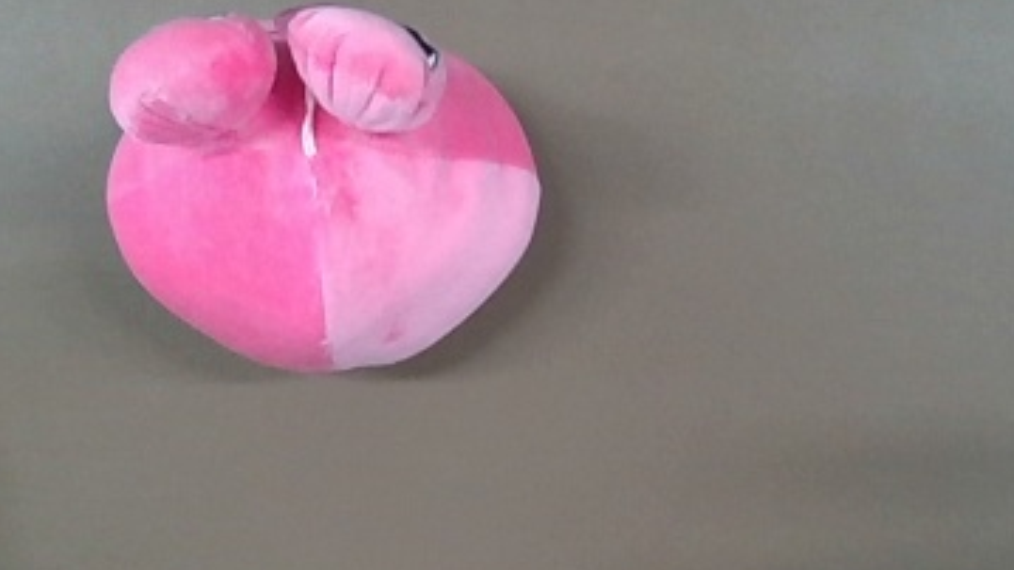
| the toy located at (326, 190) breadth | 0.18 m |
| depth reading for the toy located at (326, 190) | 0.41 m |
